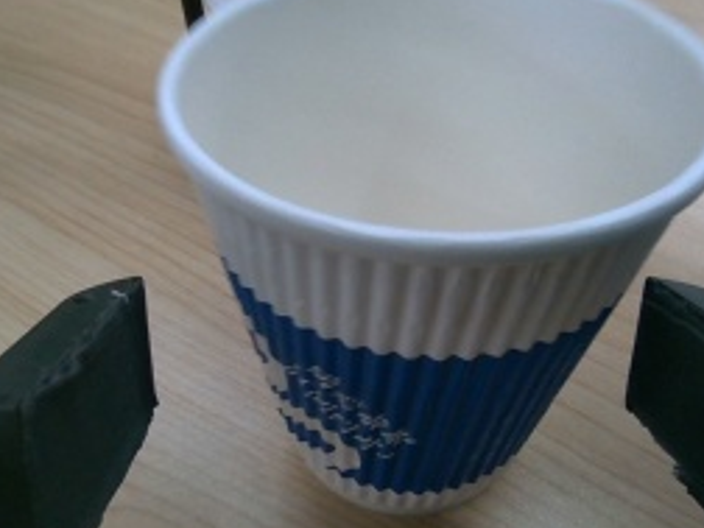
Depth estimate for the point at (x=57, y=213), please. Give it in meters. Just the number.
0.208
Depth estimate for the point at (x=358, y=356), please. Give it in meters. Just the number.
0.085
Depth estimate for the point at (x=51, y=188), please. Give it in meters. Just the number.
0.218
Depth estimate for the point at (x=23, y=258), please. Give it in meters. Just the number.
0.192
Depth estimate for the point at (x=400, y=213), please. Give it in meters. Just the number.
0.123
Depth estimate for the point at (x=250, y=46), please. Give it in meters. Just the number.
0.094
